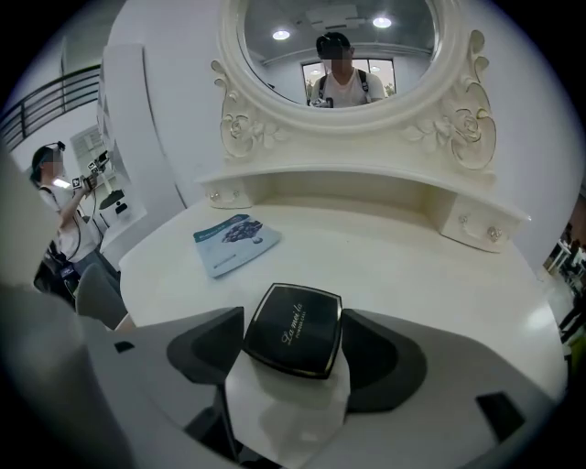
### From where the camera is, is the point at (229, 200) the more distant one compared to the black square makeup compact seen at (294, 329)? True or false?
True

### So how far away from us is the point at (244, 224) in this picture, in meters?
0.248 meters

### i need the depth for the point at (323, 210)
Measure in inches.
10.3 inches

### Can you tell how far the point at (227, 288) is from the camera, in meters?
0.147 meters

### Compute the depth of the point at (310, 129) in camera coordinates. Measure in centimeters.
24.2 centimeters

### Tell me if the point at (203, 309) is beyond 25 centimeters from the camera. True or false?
False

